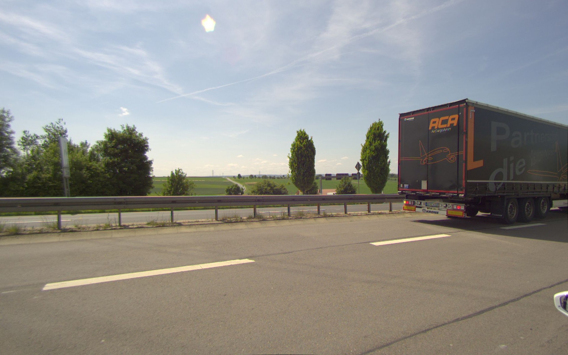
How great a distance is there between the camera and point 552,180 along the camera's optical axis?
1246 cm

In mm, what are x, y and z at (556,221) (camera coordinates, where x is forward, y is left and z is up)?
(10966, -10174, -1524)

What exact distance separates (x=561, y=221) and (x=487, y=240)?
6.68 m

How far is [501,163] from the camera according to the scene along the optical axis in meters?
10.3

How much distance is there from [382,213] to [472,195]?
10.5ft

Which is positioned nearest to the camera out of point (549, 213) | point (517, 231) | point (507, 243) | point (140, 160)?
point (507, 243)

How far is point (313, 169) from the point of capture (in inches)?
1207

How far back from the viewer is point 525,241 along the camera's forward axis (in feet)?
24.2

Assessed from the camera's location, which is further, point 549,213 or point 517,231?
point 549,213

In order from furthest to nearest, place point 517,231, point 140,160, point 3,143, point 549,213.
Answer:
point 140,160 > point 3,143 > point 549,213 > point 517,231

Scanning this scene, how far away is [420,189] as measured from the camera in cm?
1056

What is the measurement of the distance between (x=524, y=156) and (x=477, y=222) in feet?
10.5

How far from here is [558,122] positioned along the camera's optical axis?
1264cm

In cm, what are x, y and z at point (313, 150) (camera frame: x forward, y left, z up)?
(3088, -293, 296)

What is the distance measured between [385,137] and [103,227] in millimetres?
32906

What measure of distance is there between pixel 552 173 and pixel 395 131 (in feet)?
24.2

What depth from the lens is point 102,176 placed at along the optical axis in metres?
32.0

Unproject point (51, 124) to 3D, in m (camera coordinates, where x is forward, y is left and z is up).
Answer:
(36.66, 29.52, 6.68)

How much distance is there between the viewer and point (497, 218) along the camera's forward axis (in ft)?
35.7

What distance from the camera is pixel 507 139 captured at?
10.5 metres

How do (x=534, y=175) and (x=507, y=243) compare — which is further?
(x=534, y=175)

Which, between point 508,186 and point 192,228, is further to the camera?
point 508,186

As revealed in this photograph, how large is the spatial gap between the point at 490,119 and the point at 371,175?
82.9 feet
